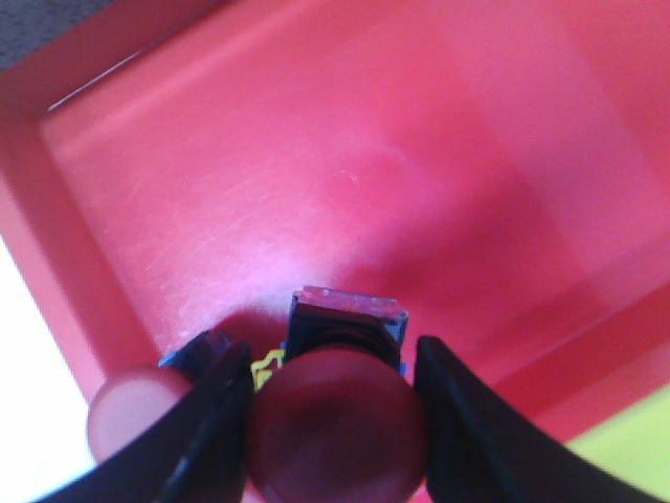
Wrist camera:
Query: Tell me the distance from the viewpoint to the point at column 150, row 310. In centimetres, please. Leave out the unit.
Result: 24.5
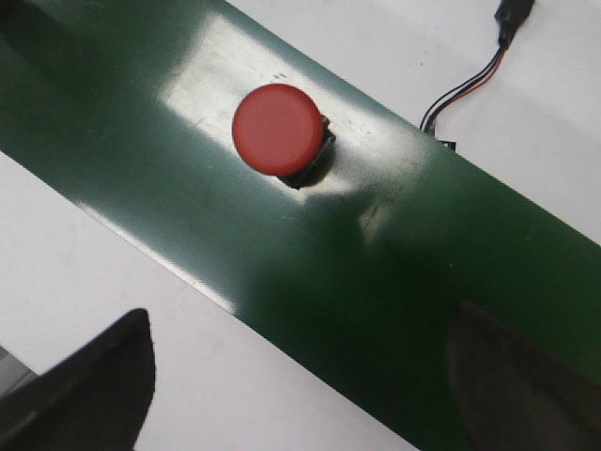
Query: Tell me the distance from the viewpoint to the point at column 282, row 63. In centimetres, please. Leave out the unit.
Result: 25.9
